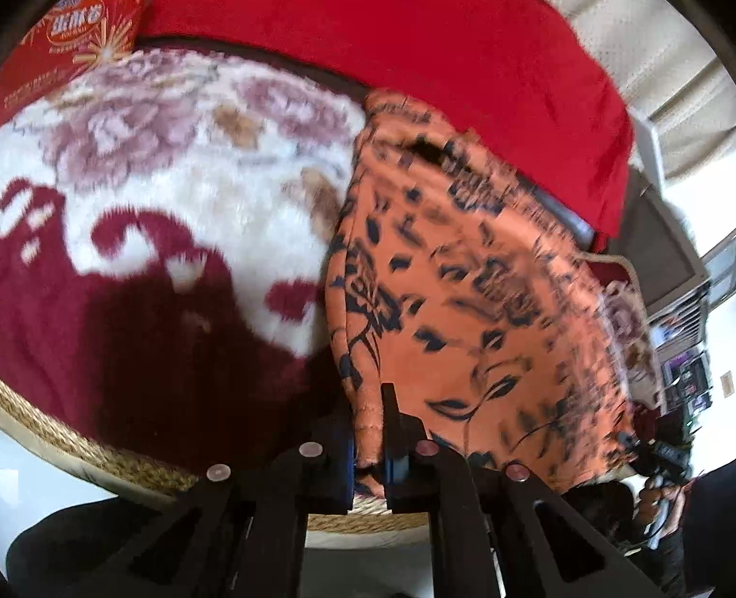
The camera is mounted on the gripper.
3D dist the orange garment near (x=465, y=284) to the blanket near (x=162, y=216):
21cm
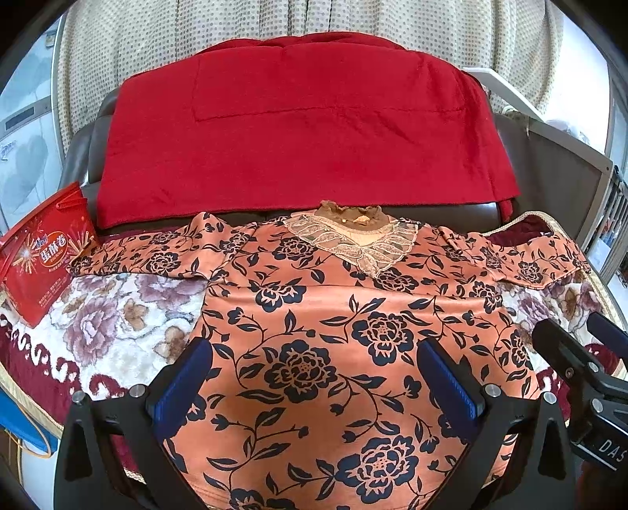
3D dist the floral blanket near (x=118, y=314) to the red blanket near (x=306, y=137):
52cm
